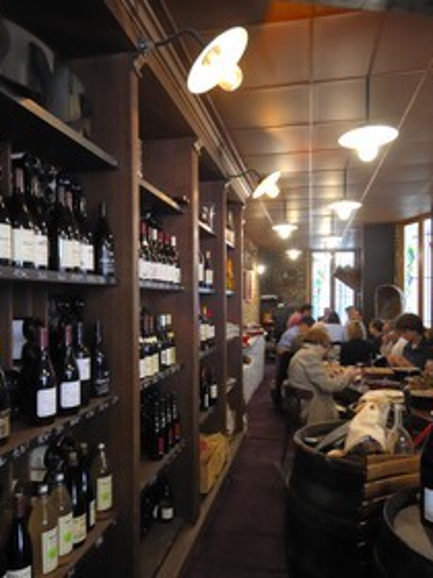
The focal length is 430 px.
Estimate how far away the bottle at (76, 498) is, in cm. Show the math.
Endpoints: (72, 449), (82, 543)
Real size ≈ 34.1 cm
Size in the image = √((82 - 72)² + (543 - 449)²) = 95 px
Depth = focal length · real size / size in the image = 430 · 34.1 / 95 = 154.3 cm
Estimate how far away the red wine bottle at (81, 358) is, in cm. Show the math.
Endpoints: (77, 321), (89, 400)
Real size ≈ 30.1 cm
Size in the image = √((89 - 77)² + (400 - 321)²) = 80 px
Depth = focal length · real size / size in the image = 430 · 30.1 / 80 = 161.8 cm
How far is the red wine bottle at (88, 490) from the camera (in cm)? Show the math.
Endpoints: (83, 442), (93, 527)
Real size ≈ 32.6 cm
Size in the image = √((93 - 83)² + (527 - 442)²) = 86 px
Depth = focal length · real size / size in the image = 430 · 32.6 / 86 = 163.0 cm
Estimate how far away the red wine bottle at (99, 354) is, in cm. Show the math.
Endpoints: (99, 322), (101, 396)
Real size ≈ 30.2 cm
Size in the image = √((101 - 99)² + (396 - 322)²) = 74 px
Depth = focal length · real size / size in the image = 430 · 30.2 / 74 = 175.5 cm
